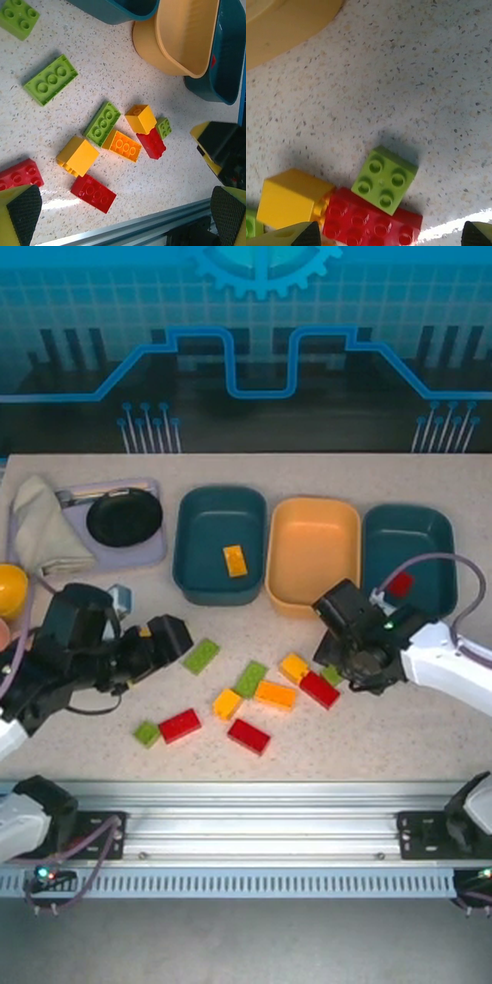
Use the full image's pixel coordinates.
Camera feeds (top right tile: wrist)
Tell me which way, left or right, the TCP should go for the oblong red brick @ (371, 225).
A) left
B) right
A
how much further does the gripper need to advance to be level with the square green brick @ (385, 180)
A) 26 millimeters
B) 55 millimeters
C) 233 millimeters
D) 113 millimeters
B
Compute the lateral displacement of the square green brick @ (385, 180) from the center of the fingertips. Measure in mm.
left 3 millimeters
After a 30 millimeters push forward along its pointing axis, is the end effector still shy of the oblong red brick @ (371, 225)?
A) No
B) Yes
B
